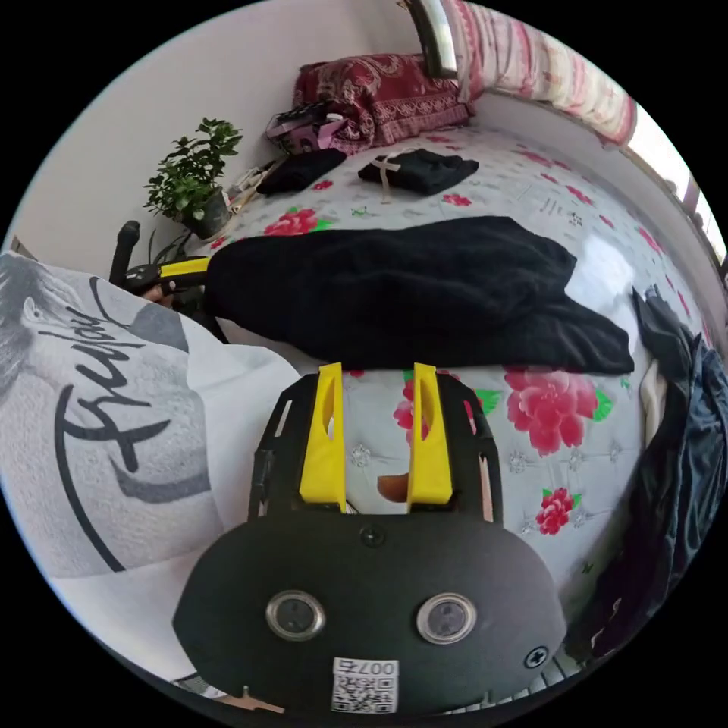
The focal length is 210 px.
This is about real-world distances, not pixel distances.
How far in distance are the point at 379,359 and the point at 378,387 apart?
45 millimetres

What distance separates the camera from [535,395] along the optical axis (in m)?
0.274

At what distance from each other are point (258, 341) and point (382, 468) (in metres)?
0.326

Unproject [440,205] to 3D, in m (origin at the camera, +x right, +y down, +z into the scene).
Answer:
(0.204, -0.446, 0.450)

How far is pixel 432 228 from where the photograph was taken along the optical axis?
0.394m

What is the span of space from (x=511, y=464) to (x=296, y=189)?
1.019 m

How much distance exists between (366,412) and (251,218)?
81.9cm

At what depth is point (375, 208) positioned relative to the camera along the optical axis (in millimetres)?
482

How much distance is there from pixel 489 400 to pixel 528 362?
9.3cm

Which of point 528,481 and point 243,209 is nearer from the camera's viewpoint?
point 528,481

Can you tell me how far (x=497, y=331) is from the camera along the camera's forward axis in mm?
300

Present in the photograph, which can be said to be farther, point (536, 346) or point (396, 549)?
point (536, 346)

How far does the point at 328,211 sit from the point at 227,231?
456mm

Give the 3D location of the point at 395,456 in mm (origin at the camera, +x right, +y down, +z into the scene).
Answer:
(44, 123, 290)

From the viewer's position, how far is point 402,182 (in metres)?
0.461

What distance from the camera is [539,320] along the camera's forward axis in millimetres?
292

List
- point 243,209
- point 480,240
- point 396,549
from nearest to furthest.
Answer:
point 396,549 → point 480,240 → point 243,209

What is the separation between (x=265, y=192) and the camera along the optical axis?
0.644 metres

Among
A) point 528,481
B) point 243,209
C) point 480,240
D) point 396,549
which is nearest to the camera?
point 396,549

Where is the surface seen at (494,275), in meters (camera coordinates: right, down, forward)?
(0.239, -0.176, 0.327)

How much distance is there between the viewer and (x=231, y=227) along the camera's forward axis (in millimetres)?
628

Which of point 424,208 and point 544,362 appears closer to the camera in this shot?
point 544,362

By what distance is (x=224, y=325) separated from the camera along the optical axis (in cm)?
45.0
